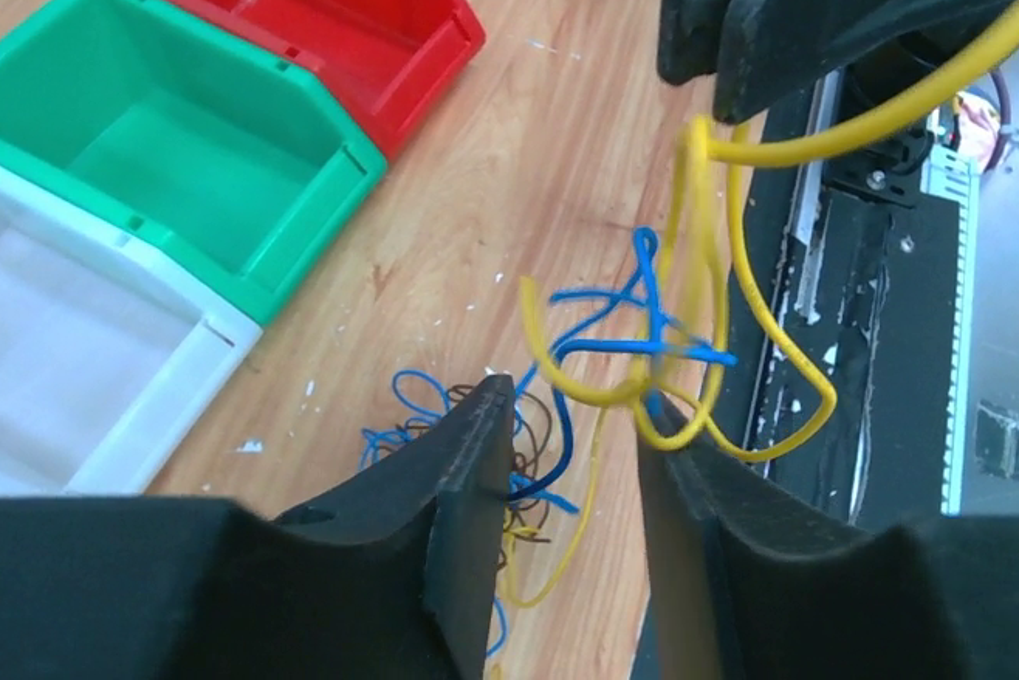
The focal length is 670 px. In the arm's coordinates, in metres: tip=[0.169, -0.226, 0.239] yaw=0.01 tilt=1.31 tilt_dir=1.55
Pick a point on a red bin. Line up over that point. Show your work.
Red bin: pixel (349, 2)
Spot straight below the gripper: (527, 530)
Gap right in the picture ≈ -0.143 m
Gap up in the picture ≈ 0.342 m
Picture right, in the arm's axes = (cos(yaw), sin(yaw)) = (cos(0.01), sin(0.01)) = (1.000, 0.010)
Picture up, in the arm's axes = (-sin(yaw), cos(yaw)) = (-0.010, 1.000)
Move = gap right · picture right + gap up · picture up = -0.143 · (1.000, 0.010) + 0.342 · (-0.010, 1.000) = (-0.146, 0.341) m
Target = tip + move = (0.169, -0.226) + (-0.146, 0.341) = (0.023, 0.115) m
Distance to move = √((-0.146)² + 0.341²) = 0.371 m
Already lined up (within 0.02 m)? 0.371 ≥ 0.02, so no
